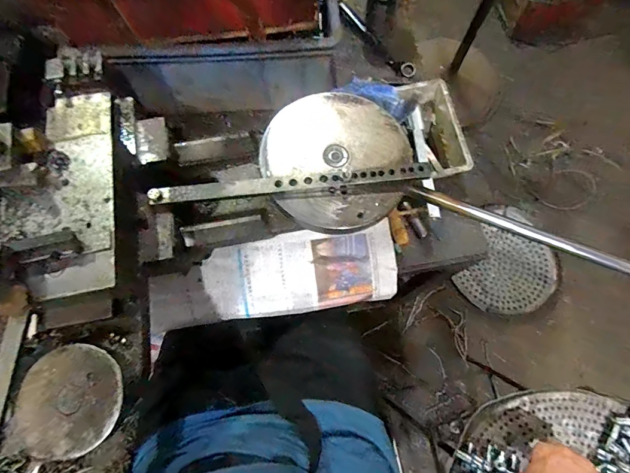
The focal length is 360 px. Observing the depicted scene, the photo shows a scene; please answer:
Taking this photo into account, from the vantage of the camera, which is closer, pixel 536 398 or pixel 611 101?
pixel 536 398

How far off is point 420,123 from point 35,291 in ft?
1.827

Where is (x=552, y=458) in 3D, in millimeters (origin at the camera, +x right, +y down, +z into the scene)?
(295, 276, 445)

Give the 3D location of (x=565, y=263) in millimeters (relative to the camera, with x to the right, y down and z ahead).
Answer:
(878, 93, 1254)

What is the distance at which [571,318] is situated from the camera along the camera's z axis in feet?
4.003

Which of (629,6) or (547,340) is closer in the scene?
(547,340)

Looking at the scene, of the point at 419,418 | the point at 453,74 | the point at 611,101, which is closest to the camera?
the point at 419,418

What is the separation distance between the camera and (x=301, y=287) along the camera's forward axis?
20.76 inches

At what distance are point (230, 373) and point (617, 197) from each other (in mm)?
1539

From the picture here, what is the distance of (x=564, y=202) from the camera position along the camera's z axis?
1.506 metres

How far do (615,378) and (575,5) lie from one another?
59.74 inches

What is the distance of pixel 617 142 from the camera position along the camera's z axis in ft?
5.460

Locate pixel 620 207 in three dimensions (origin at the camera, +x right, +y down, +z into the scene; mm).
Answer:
(1147, -109, 1343)

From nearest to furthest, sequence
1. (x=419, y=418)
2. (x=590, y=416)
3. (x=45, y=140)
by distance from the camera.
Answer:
(x=45, y=140)
(x=590, y=416)
(x=419, y=418)

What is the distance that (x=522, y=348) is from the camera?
3.954 feet

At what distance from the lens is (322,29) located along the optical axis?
1.862 ft

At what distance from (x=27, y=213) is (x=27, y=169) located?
4.5 cm

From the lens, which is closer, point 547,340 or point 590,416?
point 590,416

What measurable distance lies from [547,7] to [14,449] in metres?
2.173

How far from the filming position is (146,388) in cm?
58.5

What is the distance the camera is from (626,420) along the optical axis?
51.9 centimetres

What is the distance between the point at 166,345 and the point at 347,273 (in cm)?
35.1

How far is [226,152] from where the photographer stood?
49.4cm
